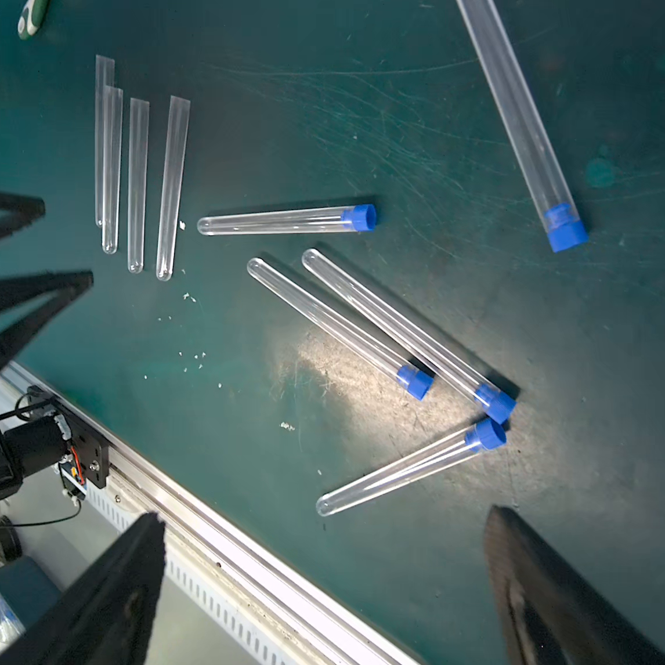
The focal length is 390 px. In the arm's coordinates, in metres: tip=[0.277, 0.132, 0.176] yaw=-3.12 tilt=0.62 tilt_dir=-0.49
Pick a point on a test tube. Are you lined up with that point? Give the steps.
Test tube: at (415, 380)
Spot straight below the gripper: (467, 363)
Gap right in the image ≈ -0.028 m
Gap up in the image ≈ -0.012 m
Image right, in the arm's axes = (cos(yaw), sin(yaw)) = (cos(-3.12), sin(-3.12)) = (-1.000, -0.022)
Image up, in the arm's axes = (-sin(yaw), cos(yaw)) = (0.022, -1.000)
Move = gap right · image right + gap up · image up = -0.028 · (-1.000, -0.022) + (-0.012) · (0.022, -1.000) = (0.028, 0.013) m
New position = tip + move = (0.277, 0.132) + (0.028, 0.013) = (0.305, 0.145) m
Length of the move = √(0.028² + 0.013²) = 0.031 m
Lined up (within 0.02 m)? 0.031 ≥ 0.02, so no
